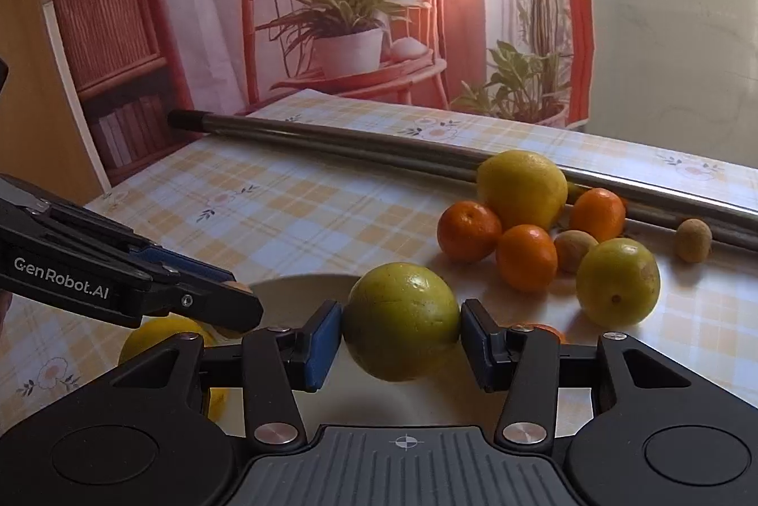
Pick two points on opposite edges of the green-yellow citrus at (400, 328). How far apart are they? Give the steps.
Physical size: about 3.8 cm
Endpoints: (400, 262), (400, 381)
Size in the image = 381 - 262 = 119 px
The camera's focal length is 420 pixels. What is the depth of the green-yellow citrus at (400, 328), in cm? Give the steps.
Distance from the camera = focal length * physical size / size in the image = 420 * 3.8 / 119 = 13.4 cm
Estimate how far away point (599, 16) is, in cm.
107.5
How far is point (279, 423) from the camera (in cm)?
6.0
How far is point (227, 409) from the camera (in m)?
0.169
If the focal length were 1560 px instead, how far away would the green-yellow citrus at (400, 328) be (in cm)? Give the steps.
Distance from the camera = focal length * physical size / size in the image = 1560 * 3.8 / 119 = 49.8 cm
